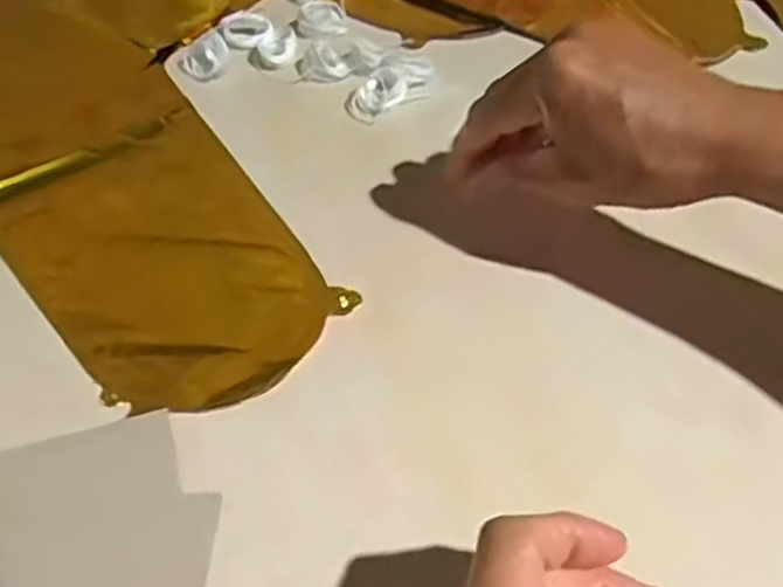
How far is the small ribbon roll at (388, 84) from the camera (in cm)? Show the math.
Opposite edges: (423, 58), (362, 121)
Actual size ≈ 5.5 cm
Apparent size = √((423 - 362)² + (121 - 58)²) = 88 px
Focal length ≈ 820 px
Distance from the camera = focal length × actual size / apparent size = 820 × 5.5 / 88 = 51.2 cm
